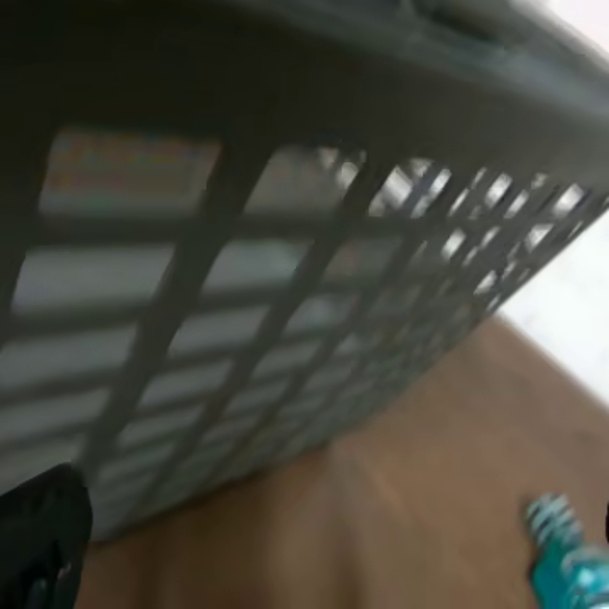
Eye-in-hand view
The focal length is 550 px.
The approach depth from the fingertips to the basket at [225, 254] is about 3.9 centimetres.
Centering the claw on the basket at [225, 254] means moving it 2.5 centimetres to the left and 3.1 centimetres up.
